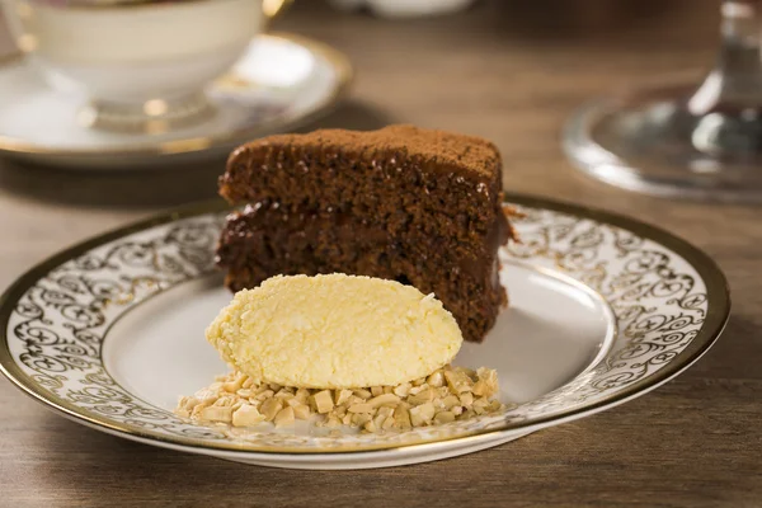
> The slice of chocolate cake, length end to end? Give it in centimetres.
9.0 cm.
> Determine the length of the scoop of vanilla ice cream. Give it in centimetres.
6.9 cm.
> Compute the depth of the slice of chocolate cake in camera coordinates. Give it in centimetres.
52.2 cm.
